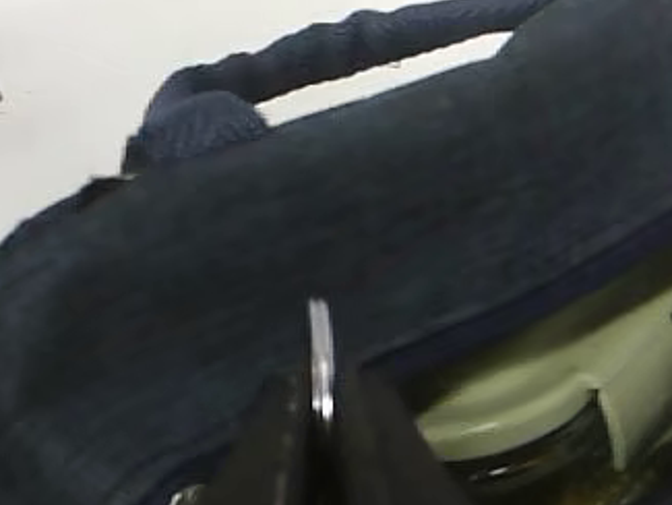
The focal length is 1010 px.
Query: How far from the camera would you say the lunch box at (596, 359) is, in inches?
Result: About 7.9 in from the camera.
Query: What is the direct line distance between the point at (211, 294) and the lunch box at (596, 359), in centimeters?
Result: Just about 8.8 cm.
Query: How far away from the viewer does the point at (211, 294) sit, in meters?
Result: Looks like 0.149 m.
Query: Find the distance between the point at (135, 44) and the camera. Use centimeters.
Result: Looks like 44.9 cm.
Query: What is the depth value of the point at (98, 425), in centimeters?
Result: I'd estimate 14.6 cm.
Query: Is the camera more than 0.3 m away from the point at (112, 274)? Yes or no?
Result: No.
